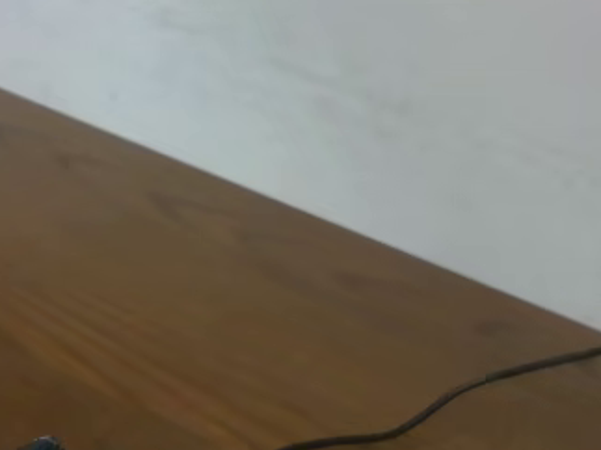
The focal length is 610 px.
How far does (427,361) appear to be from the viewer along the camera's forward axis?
1.510 ft

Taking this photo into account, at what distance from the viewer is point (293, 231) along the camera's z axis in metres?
0.61

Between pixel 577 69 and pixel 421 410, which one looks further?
pixel 577 69

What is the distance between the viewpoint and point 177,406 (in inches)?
14.05

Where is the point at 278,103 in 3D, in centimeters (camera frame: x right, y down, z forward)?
(-2.1, -12.5, 63.8)

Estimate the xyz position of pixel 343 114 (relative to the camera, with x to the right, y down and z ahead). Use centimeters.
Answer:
(4.5, -11.1, 61.7)

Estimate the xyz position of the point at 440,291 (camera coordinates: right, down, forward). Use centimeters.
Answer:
(13.6, 6.4, 57.6)

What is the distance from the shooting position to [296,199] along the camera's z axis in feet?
2.18

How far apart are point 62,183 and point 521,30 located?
44.1cm

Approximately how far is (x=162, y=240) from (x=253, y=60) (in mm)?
221

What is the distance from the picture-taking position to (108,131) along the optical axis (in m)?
0.72

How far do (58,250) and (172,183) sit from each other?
0.18 metres

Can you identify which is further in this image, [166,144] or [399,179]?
[166,144]

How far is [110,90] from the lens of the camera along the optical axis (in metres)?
0.71

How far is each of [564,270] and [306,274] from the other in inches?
10.33

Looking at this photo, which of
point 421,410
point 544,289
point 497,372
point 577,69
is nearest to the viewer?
point 421,410

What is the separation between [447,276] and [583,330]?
0.478 ft

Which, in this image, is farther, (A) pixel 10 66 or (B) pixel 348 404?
(A) pixel 10 66

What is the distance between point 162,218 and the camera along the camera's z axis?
56.7 centimetres

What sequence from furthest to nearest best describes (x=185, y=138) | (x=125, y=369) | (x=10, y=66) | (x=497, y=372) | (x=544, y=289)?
1. (x=10, y=66)
2. (x=185, y=138)
3. (x=544, y=289)
4. (x=497, y=372)
5. (x=125, y=369)

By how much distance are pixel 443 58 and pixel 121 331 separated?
0.37 m

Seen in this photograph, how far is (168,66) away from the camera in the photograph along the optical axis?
2.204ft

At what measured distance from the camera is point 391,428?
1.250 ft
